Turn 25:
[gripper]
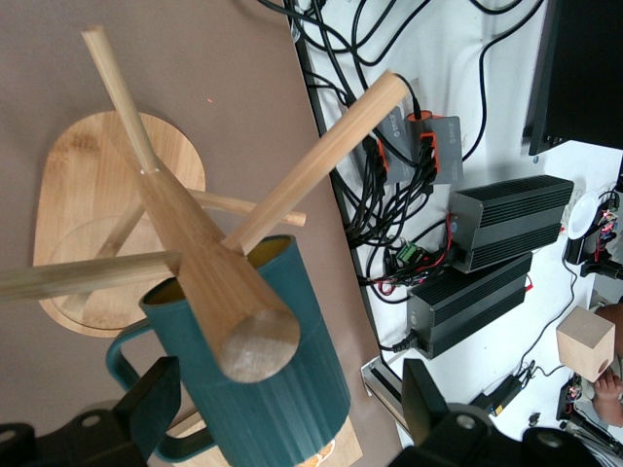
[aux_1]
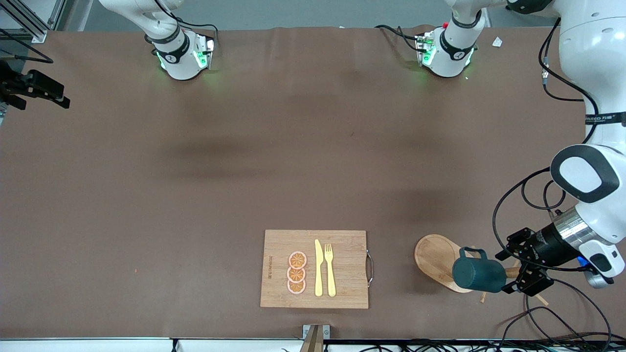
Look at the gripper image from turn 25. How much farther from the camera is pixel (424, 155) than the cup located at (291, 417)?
27.5 centimetres
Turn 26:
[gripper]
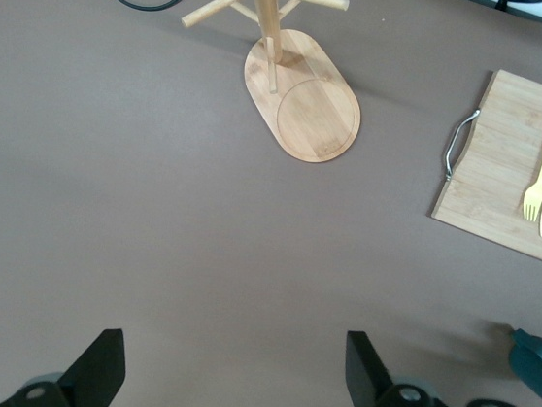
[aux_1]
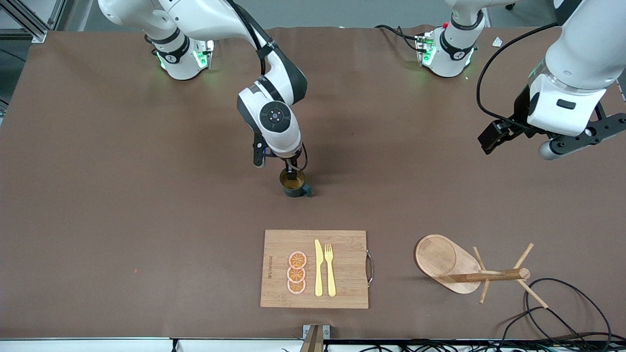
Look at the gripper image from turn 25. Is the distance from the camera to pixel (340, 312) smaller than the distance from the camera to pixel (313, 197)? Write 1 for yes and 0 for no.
0
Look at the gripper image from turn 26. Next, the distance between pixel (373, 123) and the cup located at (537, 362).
42.2 centimetres
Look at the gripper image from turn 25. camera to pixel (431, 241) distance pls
59.8 centimetres
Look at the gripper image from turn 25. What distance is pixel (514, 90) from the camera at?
56.9 centimetres
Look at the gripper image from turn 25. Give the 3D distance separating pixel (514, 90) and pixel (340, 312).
42.6 centimetres
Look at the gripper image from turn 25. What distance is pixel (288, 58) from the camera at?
36.8 centimetres
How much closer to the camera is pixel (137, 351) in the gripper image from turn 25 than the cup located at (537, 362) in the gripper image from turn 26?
14.5 centimetres
